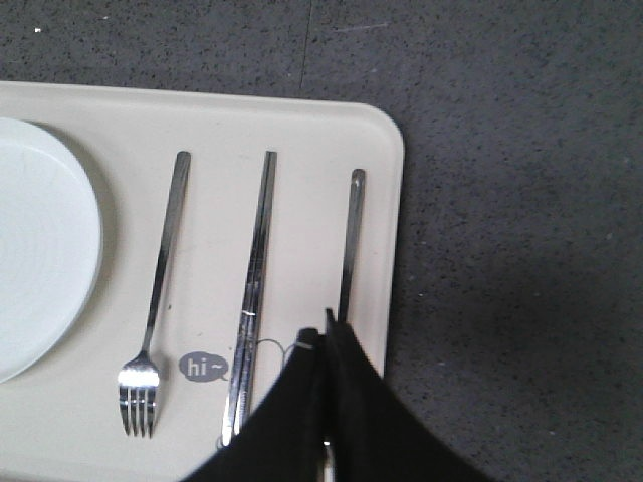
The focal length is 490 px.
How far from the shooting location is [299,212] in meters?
0.329

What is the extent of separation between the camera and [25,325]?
324 millimetres

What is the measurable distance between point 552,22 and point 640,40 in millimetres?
59

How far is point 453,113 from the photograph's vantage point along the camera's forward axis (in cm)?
33.6

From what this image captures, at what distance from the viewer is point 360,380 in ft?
0.288

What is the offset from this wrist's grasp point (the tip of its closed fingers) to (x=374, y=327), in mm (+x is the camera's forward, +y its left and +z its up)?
(192, -32, -29)

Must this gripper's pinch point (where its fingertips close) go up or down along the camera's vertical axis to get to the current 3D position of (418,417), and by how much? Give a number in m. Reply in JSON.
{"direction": "down", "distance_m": 0.081}

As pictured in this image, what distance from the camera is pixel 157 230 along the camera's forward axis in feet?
1.097

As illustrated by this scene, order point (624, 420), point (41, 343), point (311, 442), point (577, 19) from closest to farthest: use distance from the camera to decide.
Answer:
point (311, 442) < point (624, 420) < point (41, 343) < point (577, 19)

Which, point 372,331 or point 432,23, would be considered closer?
point 372,331

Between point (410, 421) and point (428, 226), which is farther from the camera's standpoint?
point (428, 226)

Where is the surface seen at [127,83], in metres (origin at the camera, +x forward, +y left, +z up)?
(0.360, 0.138, 0.105)

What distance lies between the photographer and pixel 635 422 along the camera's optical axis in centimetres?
28.8

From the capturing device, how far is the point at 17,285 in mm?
331

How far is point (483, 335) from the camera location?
0.999 feet

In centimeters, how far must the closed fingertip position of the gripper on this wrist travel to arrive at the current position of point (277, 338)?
20.3

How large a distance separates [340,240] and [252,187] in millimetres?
70

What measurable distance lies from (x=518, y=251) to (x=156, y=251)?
235 mm

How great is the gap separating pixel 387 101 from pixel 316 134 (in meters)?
0.054

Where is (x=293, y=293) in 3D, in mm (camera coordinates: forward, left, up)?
(319, 16, -42)

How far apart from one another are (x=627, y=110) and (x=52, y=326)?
0.398 meters

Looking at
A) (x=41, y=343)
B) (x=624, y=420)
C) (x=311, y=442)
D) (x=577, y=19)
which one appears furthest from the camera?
(x=577, y=19)

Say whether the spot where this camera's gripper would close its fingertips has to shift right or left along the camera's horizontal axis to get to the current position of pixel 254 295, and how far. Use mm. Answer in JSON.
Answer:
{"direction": "left", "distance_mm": 44}

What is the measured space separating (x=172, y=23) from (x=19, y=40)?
0.385 ft

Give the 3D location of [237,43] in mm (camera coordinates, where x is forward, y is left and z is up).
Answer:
(360, 59, 134)

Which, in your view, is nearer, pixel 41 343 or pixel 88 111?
pixel 41 343

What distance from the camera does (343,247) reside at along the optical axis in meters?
0.322
